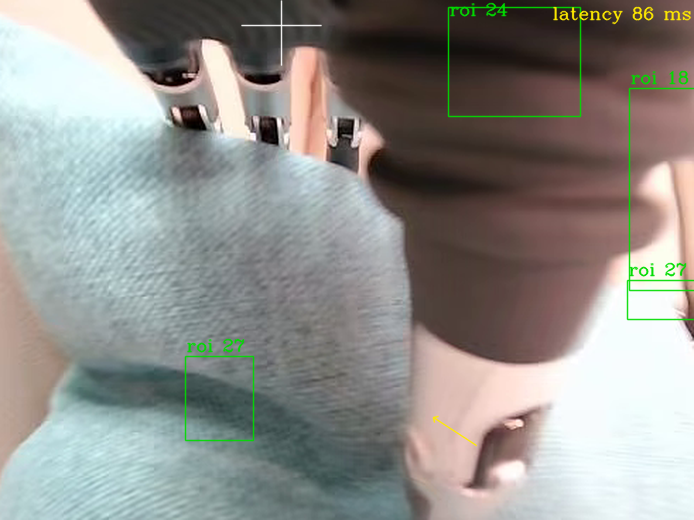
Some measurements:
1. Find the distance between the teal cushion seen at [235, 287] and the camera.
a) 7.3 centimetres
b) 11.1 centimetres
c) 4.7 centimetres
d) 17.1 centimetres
b)
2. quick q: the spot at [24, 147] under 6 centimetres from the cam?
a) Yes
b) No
b)
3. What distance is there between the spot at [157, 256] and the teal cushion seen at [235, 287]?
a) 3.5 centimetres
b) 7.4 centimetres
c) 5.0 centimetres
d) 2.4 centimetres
d)
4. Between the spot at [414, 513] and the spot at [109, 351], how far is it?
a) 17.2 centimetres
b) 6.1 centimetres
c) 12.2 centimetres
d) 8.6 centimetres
d)
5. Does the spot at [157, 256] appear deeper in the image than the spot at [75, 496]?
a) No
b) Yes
b)
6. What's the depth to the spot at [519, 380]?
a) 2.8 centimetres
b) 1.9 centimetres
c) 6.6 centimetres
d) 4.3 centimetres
c)
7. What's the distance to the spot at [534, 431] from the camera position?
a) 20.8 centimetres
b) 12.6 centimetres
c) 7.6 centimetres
c)
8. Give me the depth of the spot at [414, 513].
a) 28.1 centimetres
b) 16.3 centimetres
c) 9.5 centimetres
c)
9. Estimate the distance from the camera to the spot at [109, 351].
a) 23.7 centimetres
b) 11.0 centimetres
b)
